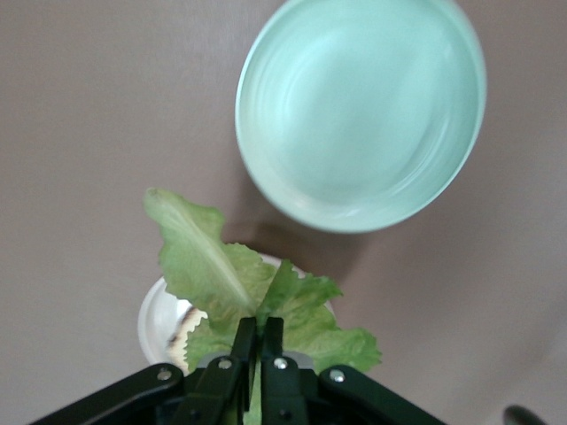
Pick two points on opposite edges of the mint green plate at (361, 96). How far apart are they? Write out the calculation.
Actual size ≈ 20.0 cm
Edge pixels: (236, 116), (482, 116)
Size in the image = 482 − 236 = 246 px
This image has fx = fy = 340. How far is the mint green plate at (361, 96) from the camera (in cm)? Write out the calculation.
Depth = focal length × actual size / size in the image = 340 × 20.0 / 246 = 27.6 cm
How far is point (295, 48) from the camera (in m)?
0.268
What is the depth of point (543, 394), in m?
0.446
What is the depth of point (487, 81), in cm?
29.0
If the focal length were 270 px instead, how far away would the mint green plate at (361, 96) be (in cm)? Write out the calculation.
Depth = focal length × actual size / size in the image = 270 × 20.0 / 246 = 22.0 cm
